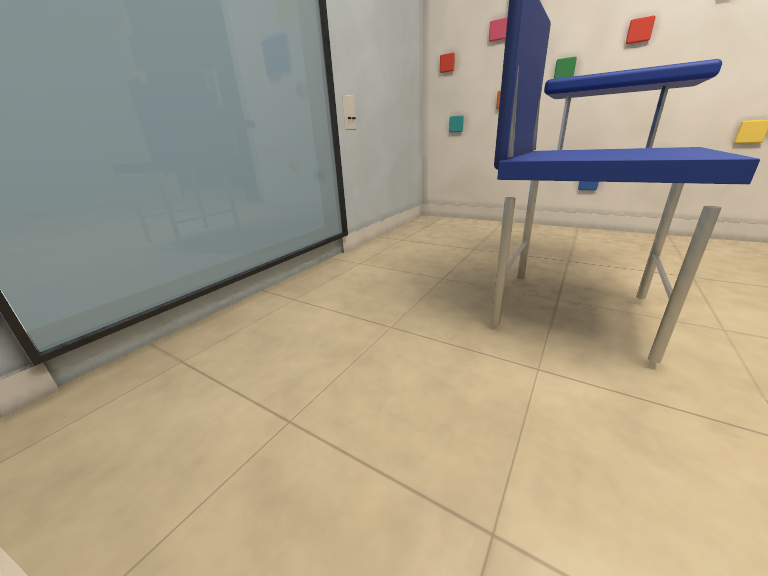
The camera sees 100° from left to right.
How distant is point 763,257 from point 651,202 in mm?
544

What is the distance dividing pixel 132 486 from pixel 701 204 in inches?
101.56

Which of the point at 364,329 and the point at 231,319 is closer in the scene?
the point at 364,329

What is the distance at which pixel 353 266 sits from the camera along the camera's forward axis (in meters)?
1.60

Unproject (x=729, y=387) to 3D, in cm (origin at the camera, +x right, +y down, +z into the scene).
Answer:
(81.5, 23.5, 75.5)

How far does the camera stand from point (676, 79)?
91.9 centimetres

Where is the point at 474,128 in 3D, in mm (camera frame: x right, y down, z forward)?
(610, -1076, 2159)

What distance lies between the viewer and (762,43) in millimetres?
1419

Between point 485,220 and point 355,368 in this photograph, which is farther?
point 485,220

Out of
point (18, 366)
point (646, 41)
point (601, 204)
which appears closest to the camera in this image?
point (18, 366)

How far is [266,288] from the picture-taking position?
140.1 cm

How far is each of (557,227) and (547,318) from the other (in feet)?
4.12

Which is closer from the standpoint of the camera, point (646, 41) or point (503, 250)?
point (503, 250)

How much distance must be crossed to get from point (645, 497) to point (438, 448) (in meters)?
0.35

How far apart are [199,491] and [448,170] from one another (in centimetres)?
230.9

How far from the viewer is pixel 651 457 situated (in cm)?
60.4

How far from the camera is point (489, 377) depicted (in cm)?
82.3

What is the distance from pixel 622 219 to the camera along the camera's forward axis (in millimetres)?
1909

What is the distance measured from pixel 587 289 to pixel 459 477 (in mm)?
994

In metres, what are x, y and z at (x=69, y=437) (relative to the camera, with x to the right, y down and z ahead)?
(-0.698, 0.332, 0.710)

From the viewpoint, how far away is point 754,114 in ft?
4.94

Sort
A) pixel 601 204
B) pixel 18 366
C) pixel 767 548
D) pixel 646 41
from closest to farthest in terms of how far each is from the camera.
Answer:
1. pixel 767 548
2. pixel 18 366
3. pixel 646 41
4. pixel 601 204

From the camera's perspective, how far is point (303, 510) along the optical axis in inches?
21.50
